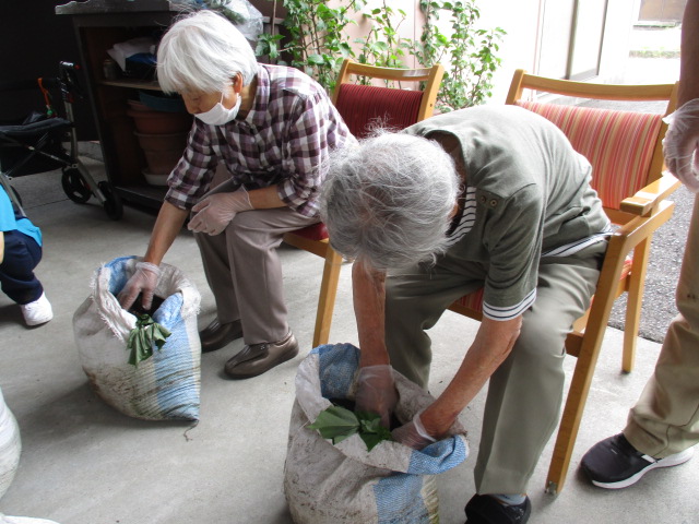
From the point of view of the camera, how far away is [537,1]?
14.6 feet

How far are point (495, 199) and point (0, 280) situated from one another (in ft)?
6.45

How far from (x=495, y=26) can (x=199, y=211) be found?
317 centimetres

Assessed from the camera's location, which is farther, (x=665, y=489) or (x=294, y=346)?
(x=294, y=346)

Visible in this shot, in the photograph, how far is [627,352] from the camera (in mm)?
1726

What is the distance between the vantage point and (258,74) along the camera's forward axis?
5.37 feet

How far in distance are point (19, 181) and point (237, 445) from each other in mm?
3285

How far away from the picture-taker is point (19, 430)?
1485 mm

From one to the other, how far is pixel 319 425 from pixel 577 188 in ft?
2.59

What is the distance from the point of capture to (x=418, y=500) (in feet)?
3.70

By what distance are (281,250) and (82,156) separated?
8.22 ft

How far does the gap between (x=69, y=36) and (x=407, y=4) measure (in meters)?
2.57

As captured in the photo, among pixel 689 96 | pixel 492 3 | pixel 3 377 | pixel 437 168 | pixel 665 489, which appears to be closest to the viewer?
pixel 437 168

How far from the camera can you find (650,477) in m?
1.42

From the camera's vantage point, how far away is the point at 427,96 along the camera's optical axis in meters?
1.75

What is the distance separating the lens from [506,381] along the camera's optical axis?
3.80ft

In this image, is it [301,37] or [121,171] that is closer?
[301,37]

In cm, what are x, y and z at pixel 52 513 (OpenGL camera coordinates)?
(-73, -62, -135)

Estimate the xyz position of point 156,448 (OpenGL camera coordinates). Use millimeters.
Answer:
(-544, -525, -1547)

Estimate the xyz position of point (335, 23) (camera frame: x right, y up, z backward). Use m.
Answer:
(-0.07, 1.22, -2.80)

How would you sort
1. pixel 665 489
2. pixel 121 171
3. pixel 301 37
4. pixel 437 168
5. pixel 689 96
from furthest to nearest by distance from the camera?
pixel 121 171 > pixel 301 37 > pixel 665 489 > pixel 689 96 > pixel 437 168

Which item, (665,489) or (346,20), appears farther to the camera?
(346,20)

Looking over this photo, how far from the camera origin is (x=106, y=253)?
2.79m
